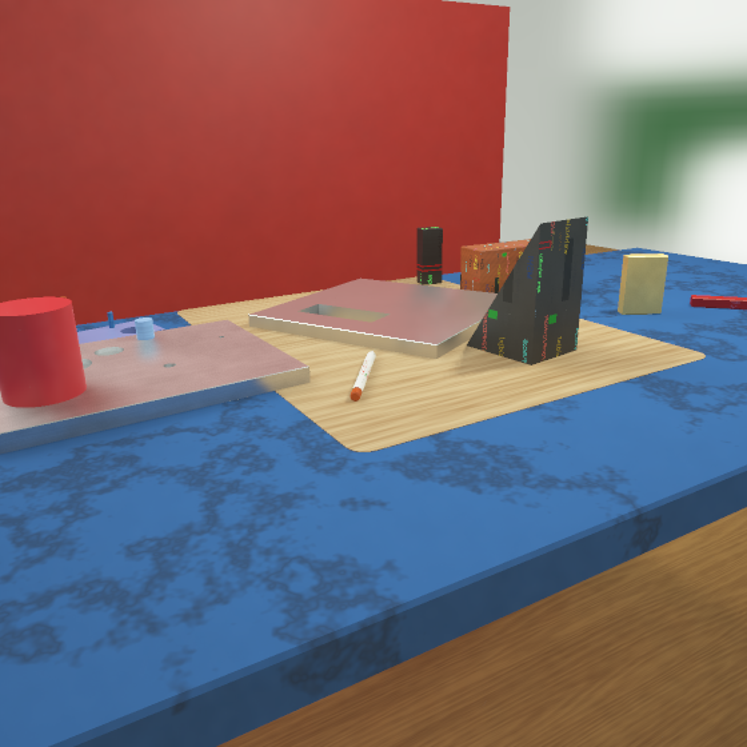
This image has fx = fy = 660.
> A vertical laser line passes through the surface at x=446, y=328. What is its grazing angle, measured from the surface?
approx. 90°
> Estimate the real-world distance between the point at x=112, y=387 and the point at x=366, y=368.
approx. 18.5 cm
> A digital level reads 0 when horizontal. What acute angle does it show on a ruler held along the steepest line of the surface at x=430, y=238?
approx. 90°
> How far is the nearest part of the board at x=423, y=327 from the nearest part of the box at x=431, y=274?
approx. 5.0 cm
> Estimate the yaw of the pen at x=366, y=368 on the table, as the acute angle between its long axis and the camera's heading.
approx. 7°
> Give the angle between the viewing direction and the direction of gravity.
approx. 70°
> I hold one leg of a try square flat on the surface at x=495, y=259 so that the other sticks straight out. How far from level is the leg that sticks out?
approx. 0°
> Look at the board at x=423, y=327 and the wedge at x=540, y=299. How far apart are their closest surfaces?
approx. 0.5 cm
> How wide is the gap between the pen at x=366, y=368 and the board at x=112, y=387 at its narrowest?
approx. 3.6 cm
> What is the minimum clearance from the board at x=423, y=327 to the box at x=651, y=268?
approx. 9.6 cm
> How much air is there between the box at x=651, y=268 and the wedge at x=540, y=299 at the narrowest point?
approx. 13.3 cm
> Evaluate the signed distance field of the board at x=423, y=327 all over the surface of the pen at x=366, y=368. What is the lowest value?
approx. 1.8 cm
